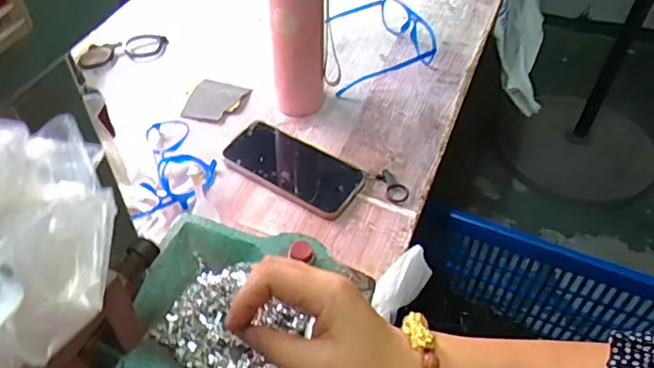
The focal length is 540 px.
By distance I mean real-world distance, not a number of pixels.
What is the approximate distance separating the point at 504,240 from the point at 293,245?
0.658 meters

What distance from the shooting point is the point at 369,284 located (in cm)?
44.7

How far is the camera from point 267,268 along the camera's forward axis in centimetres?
34.7

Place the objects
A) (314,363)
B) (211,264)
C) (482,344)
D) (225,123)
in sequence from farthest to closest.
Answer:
(225,123) → (211,264) → (482,344) → (314,363)

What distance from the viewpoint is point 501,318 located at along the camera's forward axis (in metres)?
1.147

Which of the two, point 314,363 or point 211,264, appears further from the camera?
point 211,264

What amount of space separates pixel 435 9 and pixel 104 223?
842 mm

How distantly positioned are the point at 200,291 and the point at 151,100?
39.1cm

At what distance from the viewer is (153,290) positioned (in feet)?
1.455

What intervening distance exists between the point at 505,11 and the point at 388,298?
1.933 feet

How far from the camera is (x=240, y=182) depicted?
60.9 centimetres

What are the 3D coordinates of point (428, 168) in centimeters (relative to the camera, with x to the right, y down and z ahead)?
(11.6, -1.7, 62.6)

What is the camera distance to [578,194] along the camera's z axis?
1.638 m

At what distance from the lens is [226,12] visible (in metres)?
1.241

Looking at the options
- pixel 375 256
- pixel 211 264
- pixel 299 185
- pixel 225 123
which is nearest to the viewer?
pixel 211 264

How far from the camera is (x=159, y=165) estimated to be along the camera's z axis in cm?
59.6

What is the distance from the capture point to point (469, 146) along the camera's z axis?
1.575 m

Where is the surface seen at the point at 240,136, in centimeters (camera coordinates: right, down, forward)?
(-10.4, -5.6, 63.7)

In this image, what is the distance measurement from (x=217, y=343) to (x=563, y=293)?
82.1 centimetres

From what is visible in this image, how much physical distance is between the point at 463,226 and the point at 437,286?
0.612 ft

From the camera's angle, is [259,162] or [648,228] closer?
[259,162]

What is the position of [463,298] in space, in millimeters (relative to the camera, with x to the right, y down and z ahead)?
(283, 238, 1146)

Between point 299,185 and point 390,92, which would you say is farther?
point 390,92
